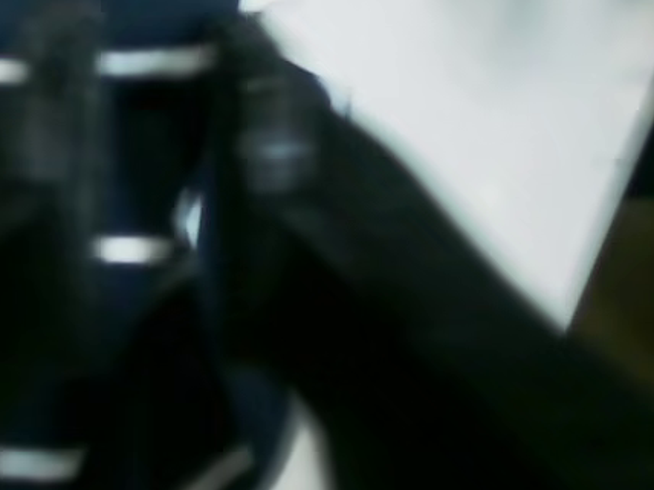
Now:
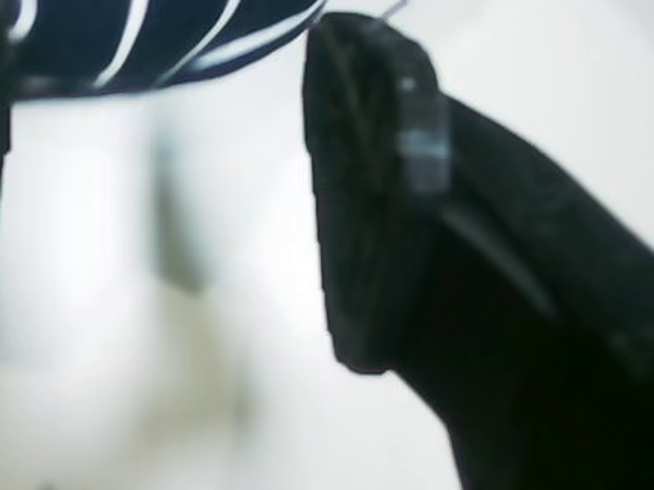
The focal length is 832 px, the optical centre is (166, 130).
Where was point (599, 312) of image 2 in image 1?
on the gripper
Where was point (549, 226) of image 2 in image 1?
on the gripper
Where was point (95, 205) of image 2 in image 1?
out of view
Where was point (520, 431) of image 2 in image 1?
on the gripper
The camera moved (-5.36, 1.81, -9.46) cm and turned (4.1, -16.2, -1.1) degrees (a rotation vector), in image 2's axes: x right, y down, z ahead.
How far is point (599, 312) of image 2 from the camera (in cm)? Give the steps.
In image 1: it moves with the camera, so can't triangulate
Estimated depth ≈ 6.2 cm
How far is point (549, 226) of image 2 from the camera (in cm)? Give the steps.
In image 1: it moves with the camera, so can't triangulate
Estimated depth ≈ 7.0 cm
